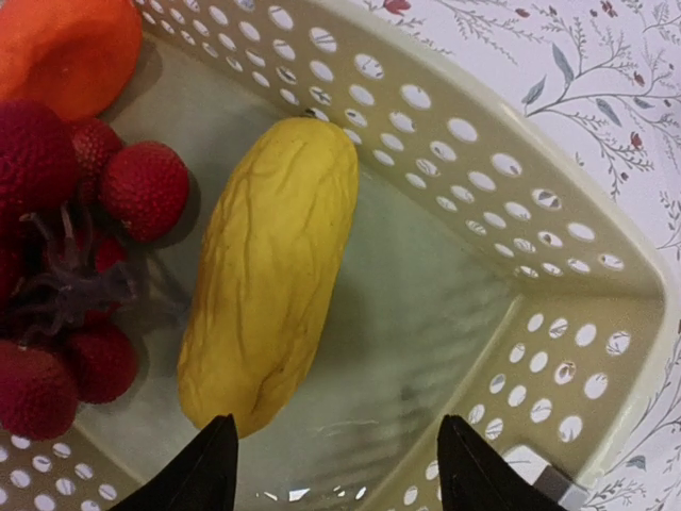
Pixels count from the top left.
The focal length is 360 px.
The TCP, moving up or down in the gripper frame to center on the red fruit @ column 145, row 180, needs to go 5.9cm up.
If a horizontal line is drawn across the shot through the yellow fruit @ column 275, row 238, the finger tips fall below it.
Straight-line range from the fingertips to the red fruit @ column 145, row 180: 10.7cm.
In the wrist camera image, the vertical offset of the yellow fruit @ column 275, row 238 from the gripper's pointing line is 4.6cm up.
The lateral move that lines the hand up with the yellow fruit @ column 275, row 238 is 1.8cm left.
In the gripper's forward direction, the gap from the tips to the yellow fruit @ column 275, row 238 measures 3.1cm.
